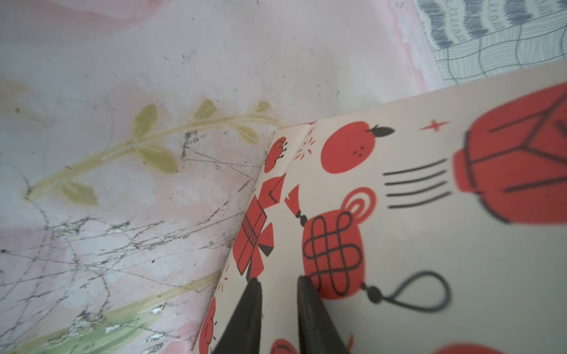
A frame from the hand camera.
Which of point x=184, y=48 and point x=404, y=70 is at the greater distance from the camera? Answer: point x=404, y=70
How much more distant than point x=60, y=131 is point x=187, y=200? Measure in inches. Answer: 1.9
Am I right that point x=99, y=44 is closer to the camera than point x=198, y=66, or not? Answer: yes
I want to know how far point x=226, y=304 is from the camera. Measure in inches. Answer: 6.2
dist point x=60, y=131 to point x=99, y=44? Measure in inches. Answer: 2.3
